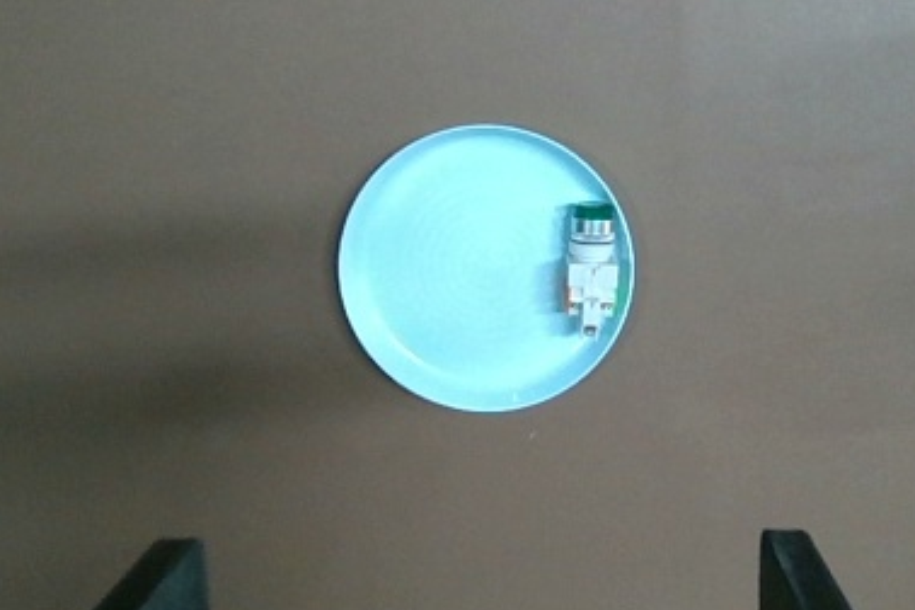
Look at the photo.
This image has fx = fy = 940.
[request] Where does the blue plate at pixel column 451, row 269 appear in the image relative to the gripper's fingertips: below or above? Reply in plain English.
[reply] In the image, the blue plate at pixel column 451, row 269 is above the gripper's fingertips.
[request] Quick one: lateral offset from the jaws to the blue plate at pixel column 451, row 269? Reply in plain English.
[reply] The off-center distance of the blue plate at pixel column 451, row 269 from the gripper centerline is 0.052m to the left.
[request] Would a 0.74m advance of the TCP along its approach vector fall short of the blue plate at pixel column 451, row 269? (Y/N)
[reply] N.
